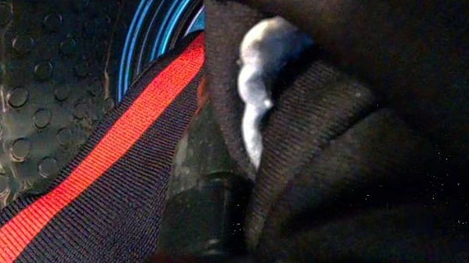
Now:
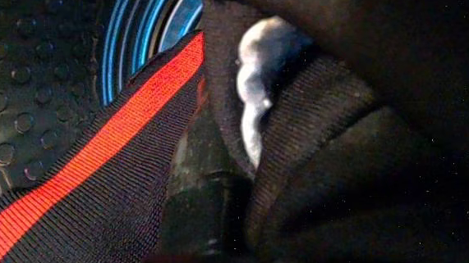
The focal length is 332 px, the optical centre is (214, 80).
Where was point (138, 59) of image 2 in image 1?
hidden
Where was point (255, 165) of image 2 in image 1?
moved
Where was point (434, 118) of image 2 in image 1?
on the gripper
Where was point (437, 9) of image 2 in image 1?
on the gripper
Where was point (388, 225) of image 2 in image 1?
on the gripper
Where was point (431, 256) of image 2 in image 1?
on the gripper
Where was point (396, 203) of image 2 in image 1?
on the gripper
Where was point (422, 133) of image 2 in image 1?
on the gripper
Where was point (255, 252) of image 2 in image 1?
on the gripper
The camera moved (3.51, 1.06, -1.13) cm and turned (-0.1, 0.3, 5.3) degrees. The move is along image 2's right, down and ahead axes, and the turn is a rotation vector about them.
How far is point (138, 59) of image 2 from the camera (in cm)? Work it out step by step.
Match in image 1: hidden, so can't triangulate
Estimated depth ≈ 53.5 cm
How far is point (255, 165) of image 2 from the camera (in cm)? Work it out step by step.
Match in image 1: it moved, so can't triangulate
Estimated depth ≈ 6.1 cm
